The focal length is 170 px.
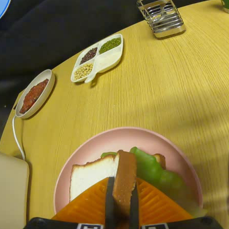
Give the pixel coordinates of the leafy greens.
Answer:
(158, 170)

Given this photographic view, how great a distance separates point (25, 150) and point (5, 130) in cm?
29.0

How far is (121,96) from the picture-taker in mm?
304

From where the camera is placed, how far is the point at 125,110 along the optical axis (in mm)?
278

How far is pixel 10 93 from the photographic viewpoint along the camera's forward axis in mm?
776

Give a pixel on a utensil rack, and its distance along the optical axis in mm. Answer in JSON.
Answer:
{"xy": [161, 16], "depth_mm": 306}

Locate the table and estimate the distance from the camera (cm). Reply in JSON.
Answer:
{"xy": [213, 72], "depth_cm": 21.7}

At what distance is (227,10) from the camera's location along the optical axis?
0.838 ft

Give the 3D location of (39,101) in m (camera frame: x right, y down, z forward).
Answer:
(-0.223, -0.045, 0.462)

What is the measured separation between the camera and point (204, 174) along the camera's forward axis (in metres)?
0.159

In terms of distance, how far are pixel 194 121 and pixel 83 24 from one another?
512 millimetres

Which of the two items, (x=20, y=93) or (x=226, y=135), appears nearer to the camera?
(x=226, y=135)

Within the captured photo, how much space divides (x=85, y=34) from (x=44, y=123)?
0.377 m

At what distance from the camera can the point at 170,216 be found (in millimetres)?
79

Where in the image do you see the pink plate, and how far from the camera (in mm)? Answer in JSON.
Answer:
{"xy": [80, 154], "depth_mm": 245}

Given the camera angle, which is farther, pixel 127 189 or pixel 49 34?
pixel 49 34

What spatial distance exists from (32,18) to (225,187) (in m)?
0.697

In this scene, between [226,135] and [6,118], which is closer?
[226,135]

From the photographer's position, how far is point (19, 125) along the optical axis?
514 mm

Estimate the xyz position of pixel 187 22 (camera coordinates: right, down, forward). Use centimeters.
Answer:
(17.2, -25.7, 31.9)

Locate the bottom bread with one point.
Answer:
(91, 174)

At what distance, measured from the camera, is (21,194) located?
267 millimetres
